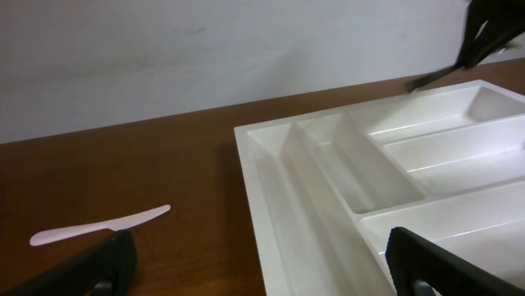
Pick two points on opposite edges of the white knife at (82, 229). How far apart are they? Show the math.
True span: about 16.9 cm
Edge pixels: (30, 241), (164, 212)
Span in pixels = sqrt((164 - 30)^2 + (241 - 212)^2) = 137 px
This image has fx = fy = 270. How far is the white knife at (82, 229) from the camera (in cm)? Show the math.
Distance = focal length * true span / span in pixels = 270 * 16.9 / 137 = 33.3 cm
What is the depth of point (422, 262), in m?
0.07
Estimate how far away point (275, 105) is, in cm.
59.2
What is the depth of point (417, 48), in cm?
60.8
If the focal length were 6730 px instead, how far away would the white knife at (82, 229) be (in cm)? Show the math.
Distance = focal length * true span / span in pixels = 6730 * 16.9 / 137 = 830.2 cm
